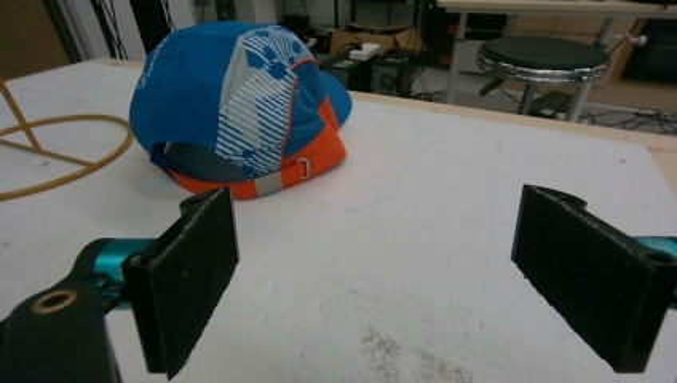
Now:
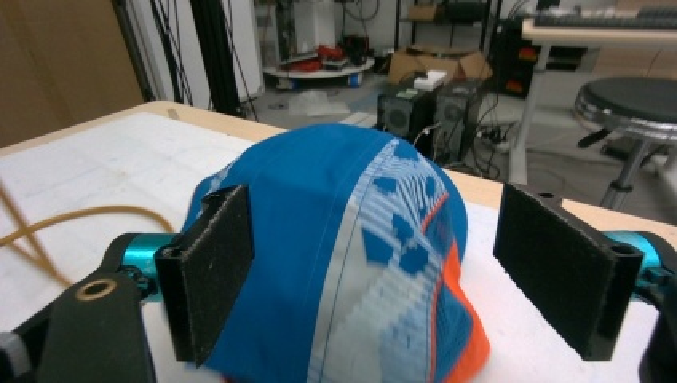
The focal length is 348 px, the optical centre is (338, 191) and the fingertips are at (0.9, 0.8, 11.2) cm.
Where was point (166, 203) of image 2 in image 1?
[121, 112]
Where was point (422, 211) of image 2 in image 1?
[290, 59]
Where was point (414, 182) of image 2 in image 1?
[283, 42]
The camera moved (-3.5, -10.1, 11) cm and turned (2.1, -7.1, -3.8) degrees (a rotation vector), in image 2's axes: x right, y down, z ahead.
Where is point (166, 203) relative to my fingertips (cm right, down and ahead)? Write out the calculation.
Same point in image 1: (121, 112)
Lens distortion: small
With the camera's turn undone = (121, 112) rotated by (-2.1, 7.1, 3.8) degrees = (183, 118)
Shift in y = 118 − 203 = -85 px
Pixels from centre = 118 − 191 = -73 px
Depth = (focal length × move down − pixels from centre × move ahead) ÷ shift = (348 × (-10.1) − (-73) × 11) ÷ (-85) = (-3514.8 − (-803)) ÷ (-85) = -2711.8 ÷ (-85) = 31.9 cm
Right of the camera = (x − centre x) × depth ÷ focal length = (166 − 338) × 31.9 ÷ 348 = -15.8 cm
Down from the camera = (y − centre y) × depth ÷ focal length = (203 − 191) × 31.9 ÷ 348 = 1.1 cm
Offset = (right, down, depth) − fingertips = (-15.8, 1.1, 31.9) − (0.9, 0.8, 11.2) = (-16.7, 0.3, 20.7) cm
Would closing now pinch that exact spot? no
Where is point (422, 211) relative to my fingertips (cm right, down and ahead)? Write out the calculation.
Same point in image 1: (290, 59)
Lens distortion: small
With the camera's turn undone = (290, 59) rotated by (-2.1, 7.1, 3.8) degrees = (342, 73)
Shift in y = 73 − 211 = -138 px
Pixels from centre = 73 − 191 = -118 px
Depth = (focal length × move down − pixels from centre × move ahead) ÷ shift = (348 × (-10.1) − (-118) × 11) ÷ (-138) = (-3514.8 − (-1298)) ÷ (-138) = -2216.8 ÷ (-138) = 16.1 cm
Right of the camera = (x − centre x) × depth ÷ focal length = (422 − 338) × 16.1 ÷ 348 = 3.9 cm
Down from the camera = (y − centre y) × depth ÷ focal length = (211 − 191) × 16.1 ÷ 348 = 0.9 cm
Offset = (right, down, depth) − fingertips = (3.9, 0.9, 16.1) − (0.9, 0.8, 11.2) = (3.0, 0.1, 4.9) cm
Would closing now pinch that exact spot? no
